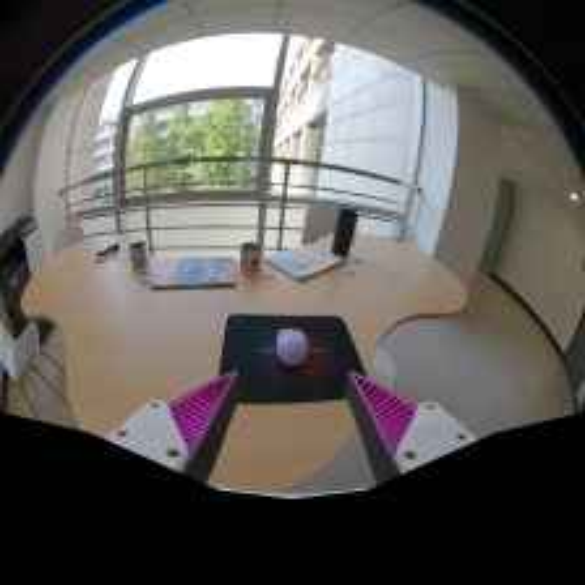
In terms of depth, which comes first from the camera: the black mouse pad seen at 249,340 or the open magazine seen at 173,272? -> The black mouse pad is nearer the lens.
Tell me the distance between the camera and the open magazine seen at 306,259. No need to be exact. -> Looks like 88 cm.
